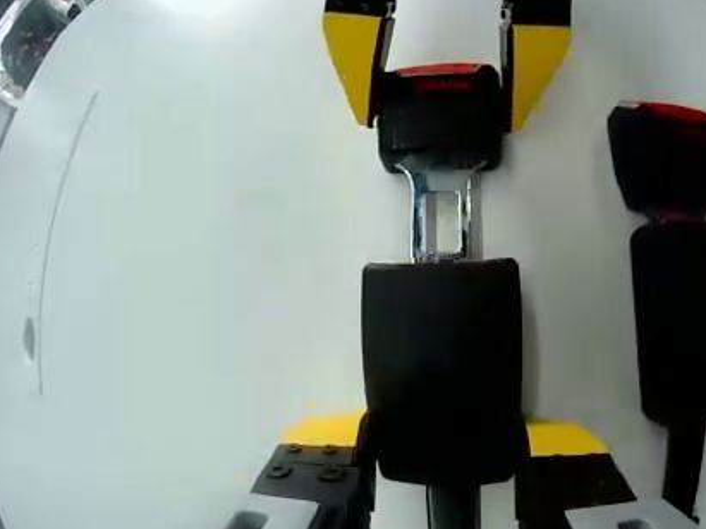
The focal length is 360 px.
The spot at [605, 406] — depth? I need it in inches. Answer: 4.2 in.
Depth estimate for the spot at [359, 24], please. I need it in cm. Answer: 10.4 cm.
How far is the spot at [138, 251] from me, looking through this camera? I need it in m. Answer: 0.196 m.
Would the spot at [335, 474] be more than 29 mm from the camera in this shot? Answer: Yep.
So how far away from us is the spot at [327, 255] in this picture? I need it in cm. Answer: 15.5 cm.
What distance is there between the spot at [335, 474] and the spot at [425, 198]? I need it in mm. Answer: 104 mm.
